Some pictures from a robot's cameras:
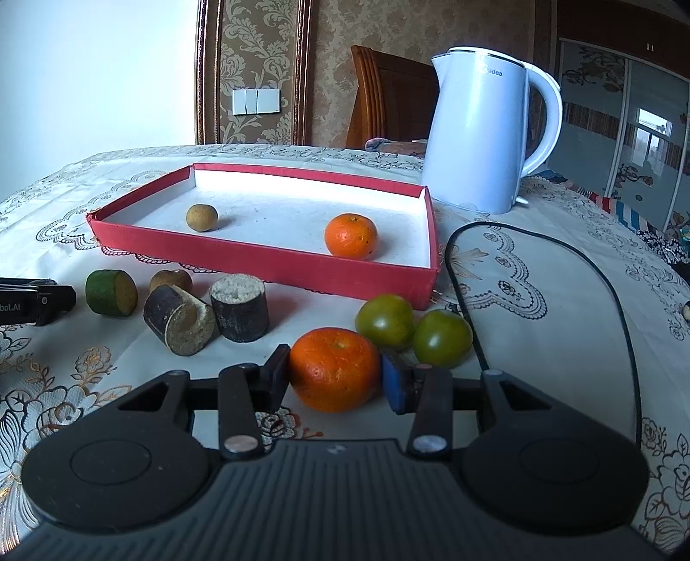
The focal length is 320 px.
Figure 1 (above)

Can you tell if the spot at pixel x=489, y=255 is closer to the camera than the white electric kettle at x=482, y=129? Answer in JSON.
{"result": true}

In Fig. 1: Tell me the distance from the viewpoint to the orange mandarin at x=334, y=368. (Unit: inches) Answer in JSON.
{"result_in": 4.7}

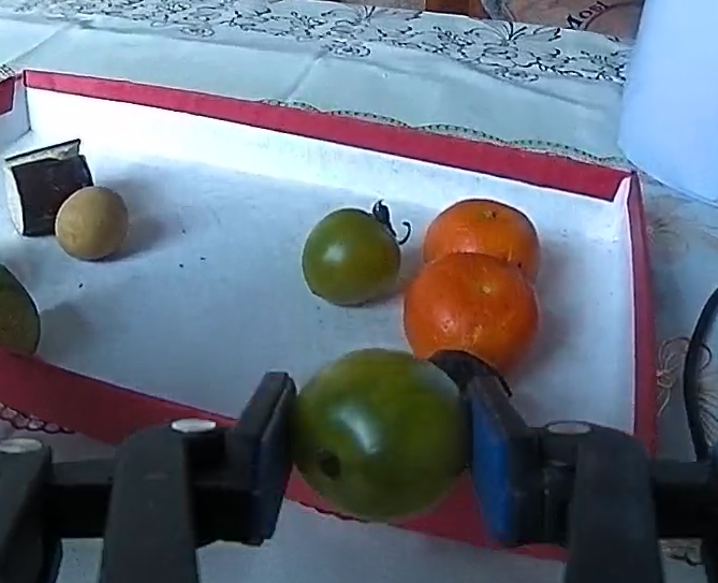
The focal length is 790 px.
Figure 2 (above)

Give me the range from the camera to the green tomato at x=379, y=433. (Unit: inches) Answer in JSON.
{"result_in": 5.0}

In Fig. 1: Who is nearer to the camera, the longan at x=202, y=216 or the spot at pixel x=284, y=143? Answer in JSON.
{"result": "longan at x=202, y=216"}

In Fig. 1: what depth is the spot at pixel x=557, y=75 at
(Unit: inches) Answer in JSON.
{"result_in": 92.8}

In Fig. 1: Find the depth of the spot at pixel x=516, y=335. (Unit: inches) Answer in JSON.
{"result_in": 7.9}

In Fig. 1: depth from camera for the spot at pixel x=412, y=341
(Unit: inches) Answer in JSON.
{"result_in": 6.9}

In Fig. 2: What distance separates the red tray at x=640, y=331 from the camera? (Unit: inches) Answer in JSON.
{"result_in": 10.0}

